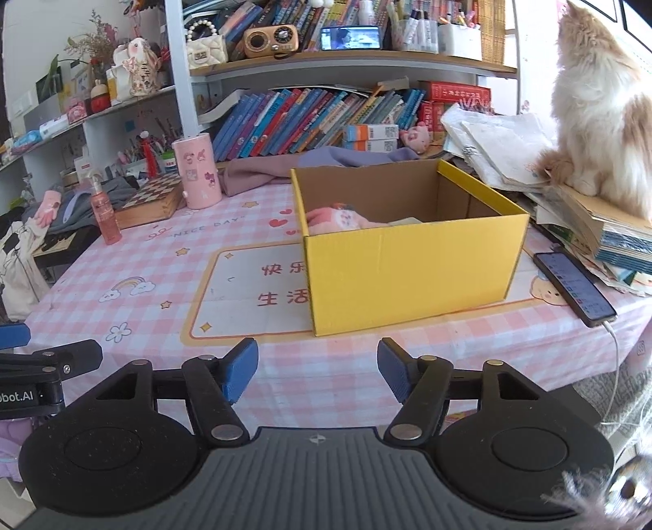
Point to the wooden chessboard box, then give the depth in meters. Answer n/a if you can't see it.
151,200, 0.595 m

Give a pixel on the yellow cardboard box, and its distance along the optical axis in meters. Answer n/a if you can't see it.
412,273, 0.277 m

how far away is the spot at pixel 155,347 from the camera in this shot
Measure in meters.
0.309 m

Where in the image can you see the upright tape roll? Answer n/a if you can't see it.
n/a

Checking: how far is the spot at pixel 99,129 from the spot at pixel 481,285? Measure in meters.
1.158 m

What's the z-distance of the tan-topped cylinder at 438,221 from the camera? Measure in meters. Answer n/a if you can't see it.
n/a

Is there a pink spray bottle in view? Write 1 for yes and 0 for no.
1

